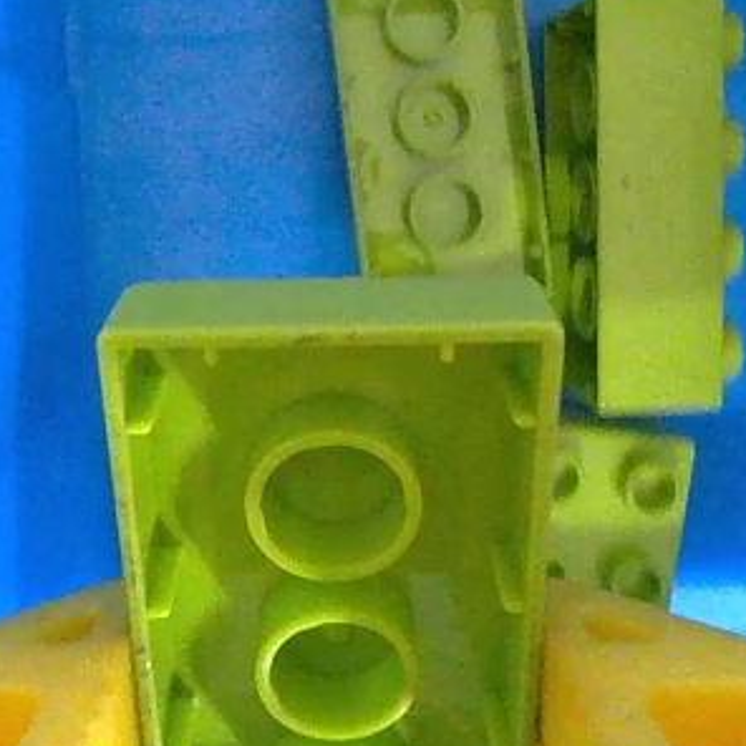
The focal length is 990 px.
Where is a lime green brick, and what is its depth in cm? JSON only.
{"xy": [641, 142], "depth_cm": 14.6}
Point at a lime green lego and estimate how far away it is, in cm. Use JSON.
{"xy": [333, 444], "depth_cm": 7.3}
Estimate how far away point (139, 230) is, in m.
0.171
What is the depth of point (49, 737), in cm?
6.3
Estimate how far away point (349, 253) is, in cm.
17.3
